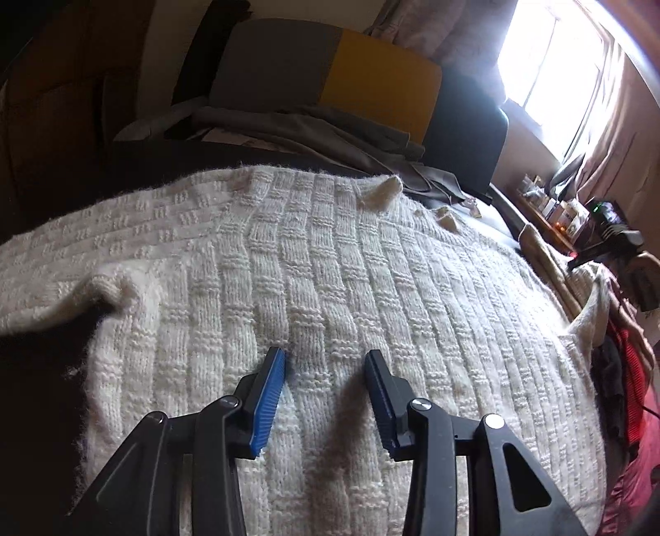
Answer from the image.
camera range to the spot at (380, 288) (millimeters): 163
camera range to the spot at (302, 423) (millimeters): 103
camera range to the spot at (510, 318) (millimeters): 183
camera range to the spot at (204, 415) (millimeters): 68
